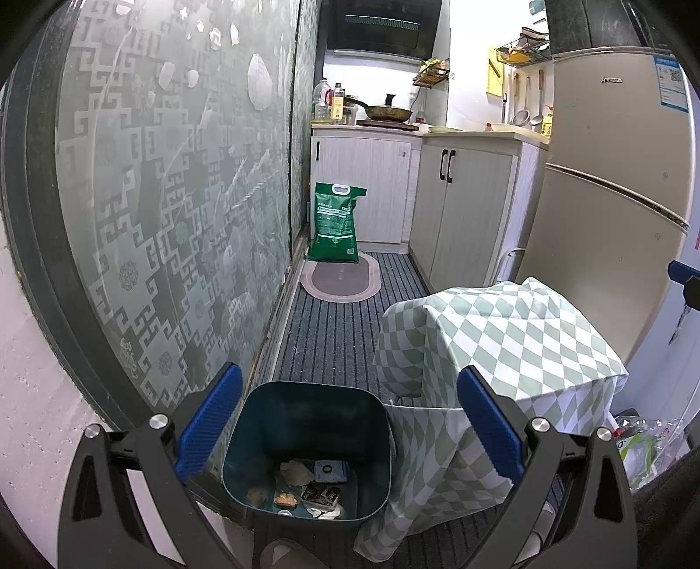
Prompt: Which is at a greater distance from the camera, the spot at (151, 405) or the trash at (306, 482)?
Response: trash at (306, 482)

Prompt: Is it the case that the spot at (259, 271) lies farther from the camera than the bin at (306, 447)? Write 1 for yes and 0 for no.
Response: 1

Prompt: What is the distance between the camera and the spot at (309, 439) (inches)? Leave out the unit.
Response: 19.1

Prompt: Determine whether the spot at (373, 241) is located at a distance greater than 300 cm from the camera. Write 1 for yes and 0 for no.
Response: 0

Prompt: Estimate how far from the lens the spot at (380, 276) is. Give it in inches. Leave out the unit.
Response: 52.2

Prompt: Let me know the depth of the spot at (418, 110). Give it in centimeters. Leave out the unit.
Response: 150.7

